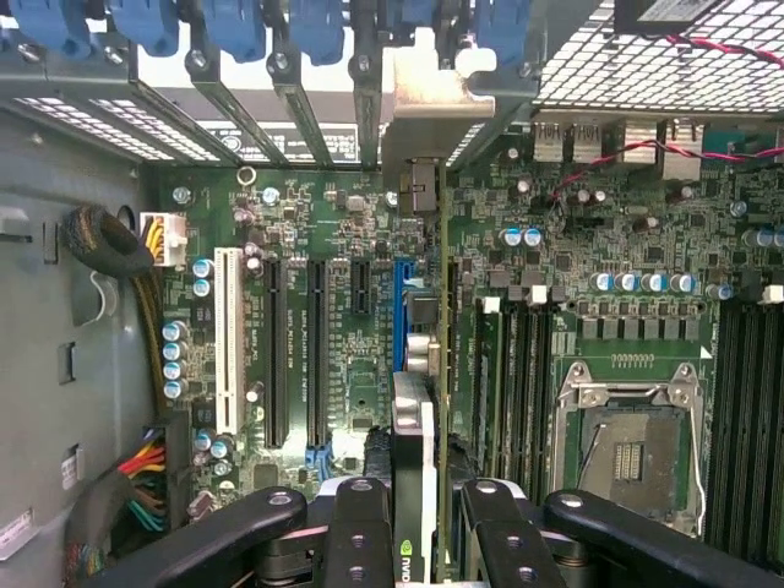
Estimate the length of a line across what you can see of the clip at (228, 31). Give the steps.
Physical size ≈ 1.3 cm
Opposite edges: (207, 31), (265, 31)
Apparent size = 265 - 207 = 58 px
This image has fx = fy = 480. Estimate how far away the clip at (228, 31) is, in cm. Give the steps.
Distance from the camera = focal length * physical size / apparent size = 480 * 1.3 / 58 = 10.8 cm
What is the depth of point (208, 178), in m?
0.226
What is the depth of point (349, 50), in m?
0.118
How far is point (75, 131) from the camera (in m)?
0.161
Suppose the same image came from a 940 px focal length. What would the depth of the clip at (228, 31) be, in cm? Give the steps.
Distance from the camera = focal length * physical size / apparent size = 940 * 1.3 / 58 = 21.1 cm
